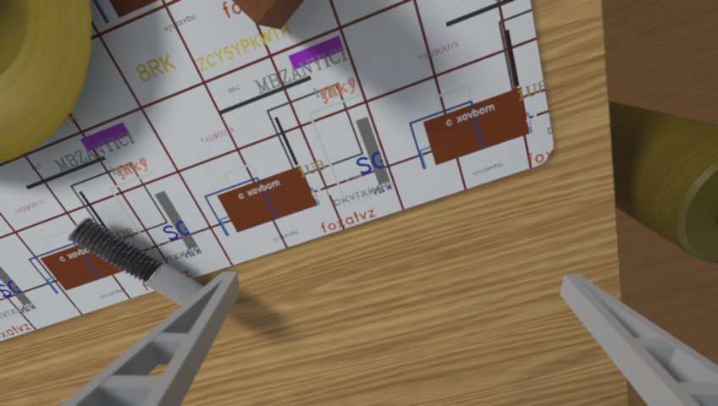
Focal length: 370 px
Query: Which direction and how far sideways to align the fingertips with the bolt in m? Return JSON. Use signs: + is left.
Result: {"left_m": 0.170}
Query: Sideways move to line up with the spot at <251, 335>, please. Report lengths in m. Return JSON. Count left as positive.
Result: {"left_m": 0.105}
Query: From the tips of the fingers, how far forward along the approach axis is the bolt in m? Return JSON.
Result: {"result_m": 0.132}
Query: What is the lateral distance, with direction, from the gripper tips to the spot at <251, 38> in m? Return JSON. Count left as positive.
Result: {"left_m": 0.078}
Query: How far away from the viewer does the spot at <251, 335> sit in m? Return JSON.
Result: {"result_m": 0.316}
